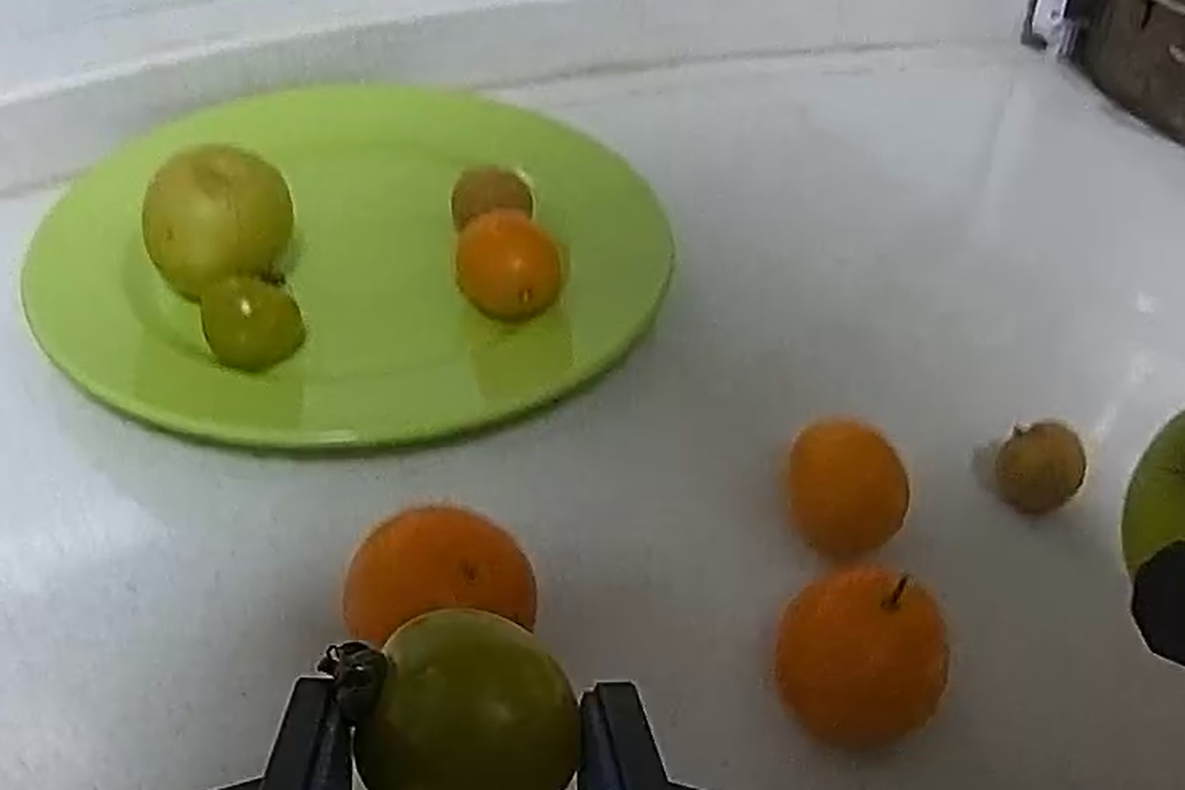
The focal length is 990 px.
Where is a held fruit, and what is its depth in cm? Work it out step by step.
Pixel: (439, 567)
Edge pixels: (344, 580), (530, 562)
Size in pixels = sqrt((530 - 344)**2 + (580 - 562)**2) = 187 px
Real size ~ 4.0 cm
Distance = focal length * real size / size in pixels = 990 * 4.0 / 187 = 21.2 cm
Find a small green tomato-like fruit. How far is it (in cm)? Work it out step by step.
Pixel: (251, 320)
Edge pixels: (204, 337), (298, 310)
Size in pixels = sqrt((298 - 204)**2 + (337 - 310)**2) = 98 px
Real size ~ 2.9 cm
Distance = focal length * real size / size in pixels = 990 * 2.9 / 98 = 29.3 cm
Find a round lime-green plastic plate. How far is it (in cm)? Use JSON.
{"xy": [589, 333], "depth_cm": 29.1}
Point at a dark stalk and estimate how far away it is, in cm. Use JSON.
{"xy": [352, 673], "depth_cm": 11.6}
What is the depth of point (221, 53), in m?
0.388
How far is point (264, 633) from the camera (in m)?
0.231
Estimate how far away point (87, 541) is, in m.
0.249
